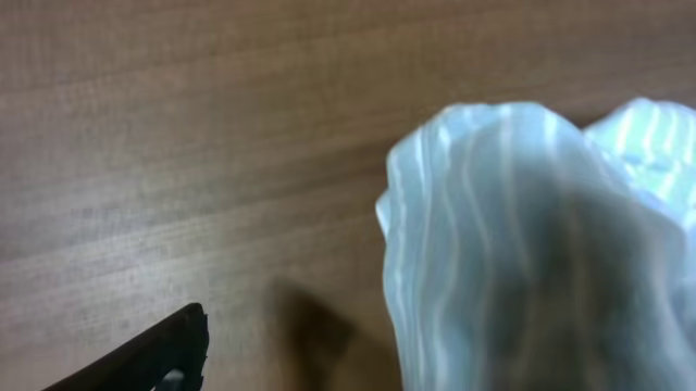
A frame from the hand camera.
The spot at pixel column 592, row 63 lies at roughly 16.3 cm from the camera.
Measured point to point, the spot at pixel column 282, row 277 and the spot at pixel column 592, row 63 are 17.0 cm apart.
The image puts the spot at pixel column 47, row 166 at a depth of 14.3 cm.
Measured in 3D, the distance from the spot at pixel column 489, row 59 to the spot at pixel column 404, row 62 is 4.0 cm.
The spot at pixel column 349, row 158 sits 14.9 cm from the camera.
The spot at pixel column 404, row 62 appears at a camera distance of 15.8 cm.
